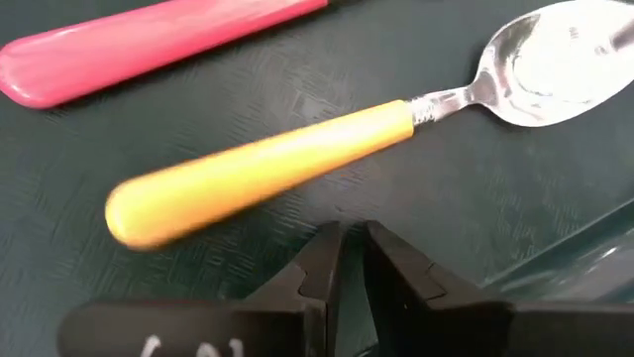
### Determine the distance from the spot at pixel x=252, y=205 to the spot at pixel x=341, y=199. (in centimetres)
approximately 2.8 cm

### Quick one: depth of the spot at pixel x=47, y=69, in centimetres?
approximately 8.0 cm

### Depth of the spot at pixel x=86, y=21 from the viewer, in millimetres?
approximately 92 mm

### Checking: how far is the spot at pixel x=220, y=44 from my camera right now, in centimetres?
approximately 9.4 cm

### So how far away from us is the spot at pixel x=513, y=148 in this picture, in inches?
approximately 4.6 in

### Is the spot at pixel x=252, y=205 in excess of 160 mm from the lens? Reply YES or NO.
NO

